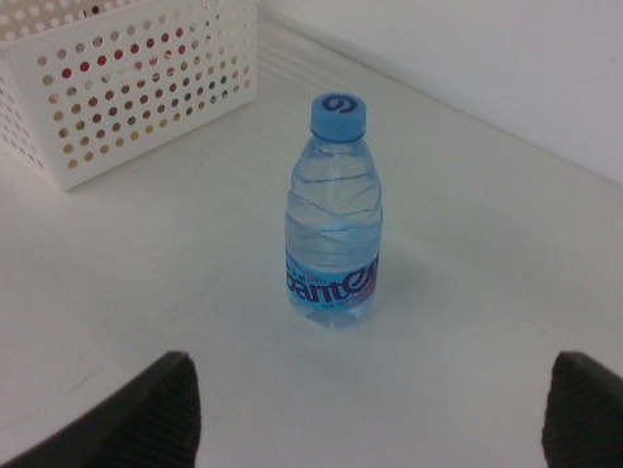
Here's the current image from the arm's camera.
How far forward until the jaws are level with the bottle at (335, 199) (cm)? 22.5cm
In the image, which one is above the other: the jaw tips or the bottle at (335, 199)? the bottle at (335, 199)
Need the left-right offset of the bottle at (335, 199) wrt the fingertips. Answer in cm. left by 1.2cm
